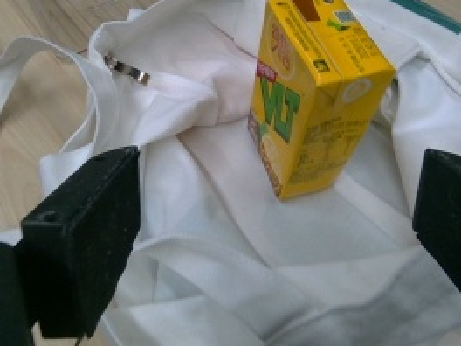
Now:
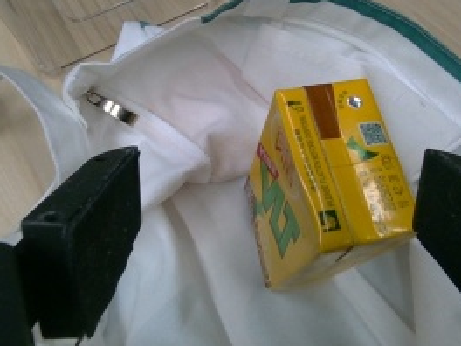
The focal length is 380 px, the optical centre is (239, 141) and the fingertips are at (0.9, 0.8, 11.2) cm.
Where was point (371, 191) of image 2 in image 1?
[349, 49]
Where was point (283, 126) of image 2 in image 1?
[277, 20]
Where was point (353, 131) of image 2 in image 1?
[329, 16]
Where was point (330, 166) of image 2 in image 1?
[317, 37]
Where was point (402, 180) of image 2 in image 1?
[371, 41]
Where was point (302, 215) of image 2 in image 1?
[301, 84]
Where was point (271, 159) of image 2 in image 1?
[269, 66]
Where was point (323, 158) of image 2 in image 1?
[310, 33]
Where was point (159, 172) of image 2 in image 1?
[173, 107]
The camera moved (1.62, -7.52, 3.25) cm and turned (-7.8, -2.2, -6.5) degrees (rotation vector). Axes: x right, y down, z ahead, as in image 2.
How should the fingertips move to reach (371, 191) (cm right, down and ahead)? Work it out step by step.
In image 1: (349, 49)
Lens distortion: small
With the camera's turn undone = (349, 49) rotated by (7.8, 2.2, 6.5) degrees = (383, 5)
Shift in y = 5 - 191 = -186 px
Pixels from centre = 5 - 141 = -136 px
Depth = (focal length * move down - pixels from centre * move ahead) / shift = (380 * (-7.52) - (-136) * 3.25) / (-186) = (-2857.6 - (-442)) / (-186) = -2415.6 / (-186) = 13.0 cm
Right of the camera = (x - centre x) * depth / focal length = (371 - 239) * 13.0 / 380 = 4.5 cm
Down from the camera = (y - centre y) * depth / focal length = (191 - 141) * 13.0 / 380 = 1.7 cm
From the fingertips = (right, down, depth) - fingertips = (4.5, 1.7, 13.0) - (0.9, 0.8, 11.2) = (3.6, 0.9, 1.8) cm
Is that point where the fingertips would close? maybe
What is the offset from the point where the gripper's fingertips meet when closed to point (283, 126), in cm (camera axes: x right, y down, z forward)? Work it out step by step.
In image 1: (277, 20)
Lens distortion: small
With the camera's turn undone = (277, 20) rotated by (7.8, 2.2, 6.5) degrees = (312, -34)
Shift in y = -34 - 126 = -160 px
Pixels from centre = -34 - 141 = -175 px
Depth = (focal length * move down - pixels from centre * move ahead) / shift = (380 * (-7.52) - (-175) * 3.25) / (-160) = (-2857.6 - (-568.75)) / (-160) = -2288.85 / (-160) = 14.3 cm
Right of the camera = (x - centre x) * depth / focal length = (283 - 239) * 14.3 / 380 = 1.7 cm
Down from the camera = (y - centre y) * depth / focal length = (126 - 141) * 14.3 / 380 = -0.6 cm
From the fingertips = (right, down, depth) - fingertips = (1.7, -0.6, 14.3) - (0.9, 0.8, 11.2) = (0.8, -1.4, 3.1) cm
Is that point where the fingertips would close? no
